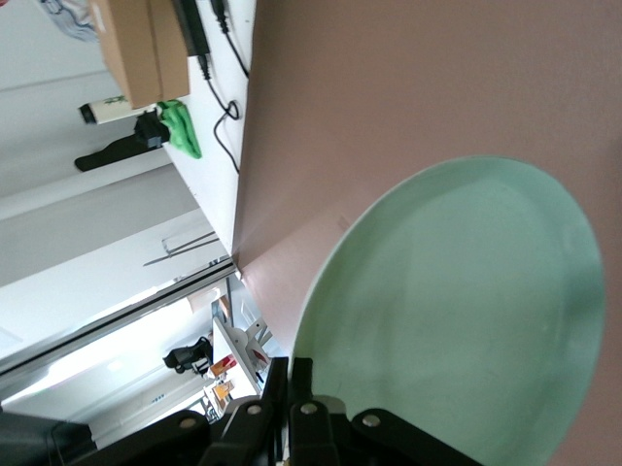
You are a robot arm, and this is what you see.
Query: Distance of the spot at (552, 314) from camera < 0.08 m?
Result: no
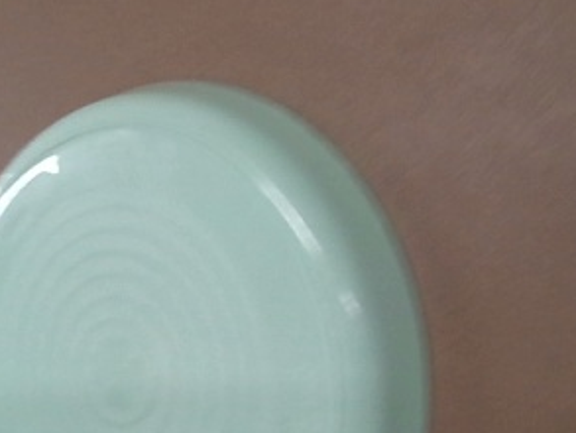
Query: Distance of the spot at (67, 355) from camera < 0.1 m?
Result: no
